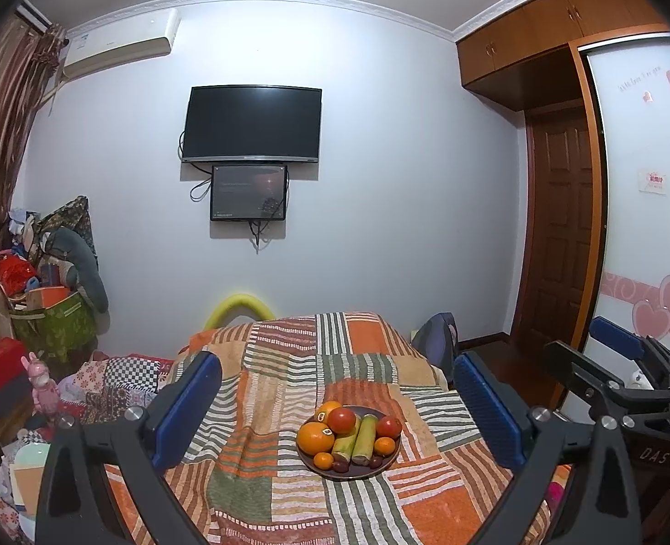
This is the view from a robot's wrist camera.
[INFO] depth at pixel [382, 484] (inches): 13.9
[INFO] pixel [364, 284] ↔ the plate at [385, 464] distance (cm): 131.4
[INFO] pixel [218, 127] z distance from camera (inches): 47.7
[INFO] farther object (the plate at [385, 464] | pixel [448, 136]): pixel [448, 136]
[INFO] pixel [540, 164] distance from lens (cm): 164.5
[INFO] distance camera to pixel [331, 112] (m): 1.413
